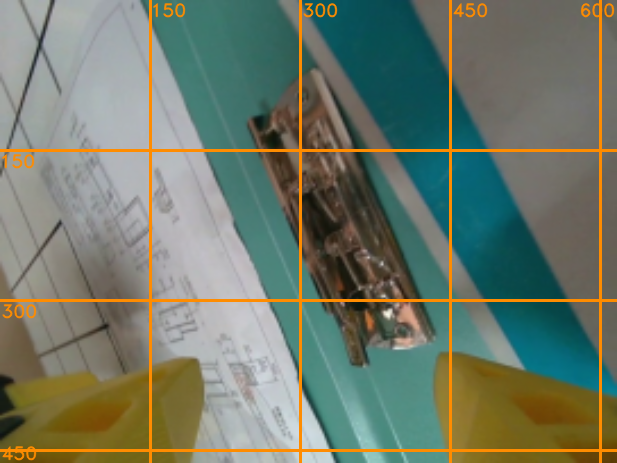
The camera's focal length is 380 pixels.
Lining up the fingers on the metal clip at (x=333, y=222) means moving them 0.3 in to the right and 0.7 in up.
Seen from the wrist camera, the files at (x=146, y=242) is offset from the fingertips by 4.1 in to the left.
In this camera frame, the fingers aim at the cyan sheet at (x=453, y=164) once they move up.
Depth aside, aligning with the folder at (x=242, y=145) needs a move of 1.2 in to the left and 1.4 in up.
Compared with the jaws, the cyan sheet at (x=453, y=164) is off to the right.
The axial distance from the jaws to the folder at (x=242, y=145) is 3.7 in.
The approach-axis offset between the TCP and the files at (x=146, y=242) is 5.7 in.
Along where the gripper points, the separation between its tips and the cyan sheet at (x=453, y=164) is 1.5 in.
